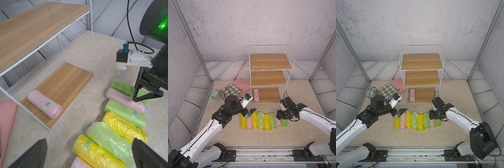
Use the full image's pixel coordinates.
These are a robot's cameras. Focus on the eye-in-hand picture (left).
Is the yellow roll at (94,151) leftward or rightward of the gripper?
Right.

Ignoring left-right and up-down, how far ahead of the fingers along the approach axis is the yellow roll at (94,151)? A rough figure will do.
About 0.09 m.

